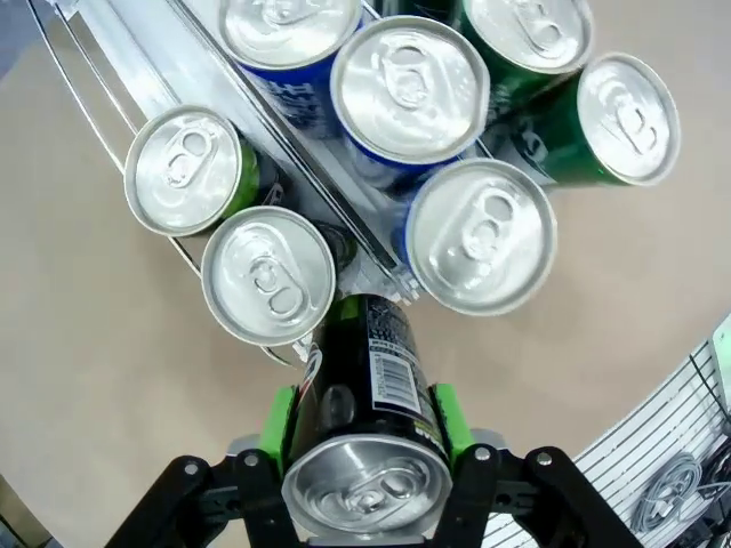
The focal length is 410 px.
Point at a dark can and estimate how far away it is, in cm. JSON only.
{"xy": [367, 462], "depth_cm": 10.0}
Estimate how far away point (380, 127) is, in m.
0.127
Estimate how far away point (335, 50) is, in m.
0.123
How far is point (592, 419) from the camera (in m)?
0.302
